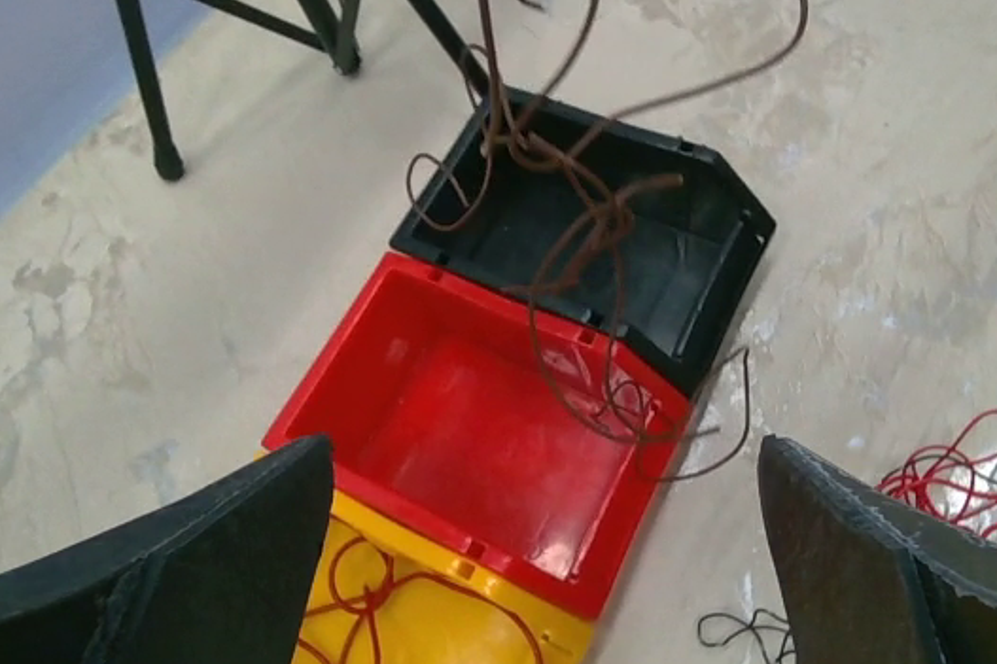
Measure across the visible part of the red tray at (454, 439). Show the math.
True size ≈ 18.1 cm
Edges: (328, 343), (644, 510)
Apparent size = √((644 - 328)² + (510 - 343)²) = 357 px
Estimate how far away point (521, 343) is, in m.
0.40
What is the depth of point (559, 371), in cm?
41.1
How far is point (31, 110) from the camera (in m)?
0.56
